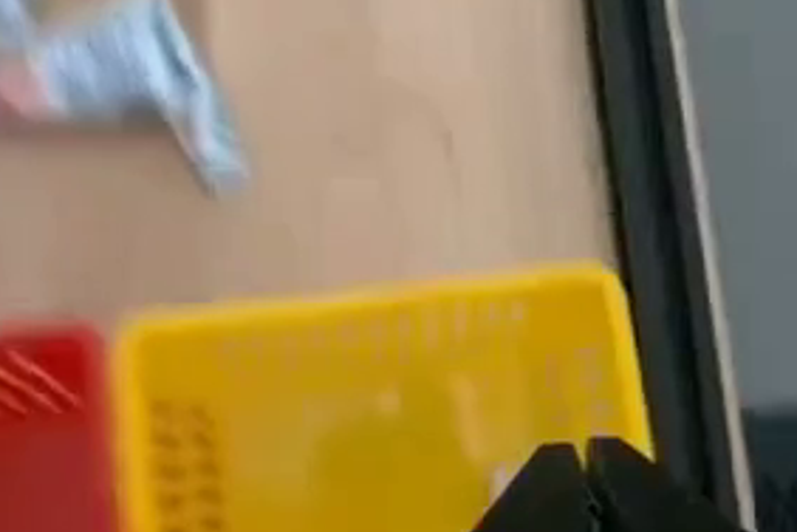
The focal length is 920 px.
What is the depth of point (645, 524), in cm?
8.0
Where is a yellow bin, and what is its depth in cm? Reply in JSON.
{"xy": [346, 457], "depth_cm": 25.0}
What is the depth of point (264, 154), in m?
0.264
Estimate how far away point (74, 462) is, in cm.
24.2
